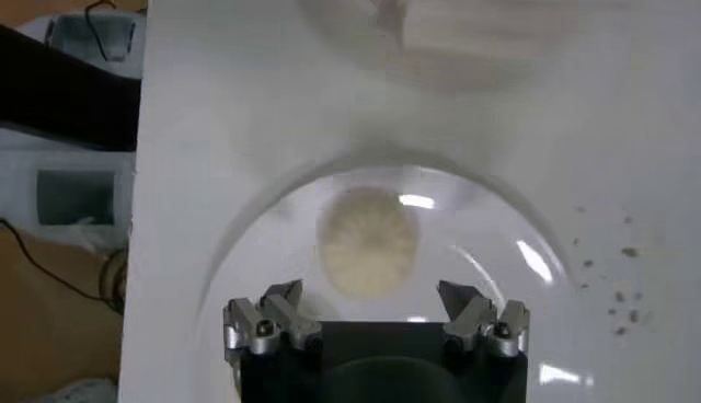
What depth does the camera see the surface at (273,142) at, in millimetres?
314 mm
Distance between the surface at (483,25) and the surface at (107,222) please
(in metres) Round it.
0.83 m
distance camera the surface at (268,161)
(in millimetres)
312 mm
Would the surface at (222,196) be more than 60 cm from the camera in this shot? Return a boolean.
false
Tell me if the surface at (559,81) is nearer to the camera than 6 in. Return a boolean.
false
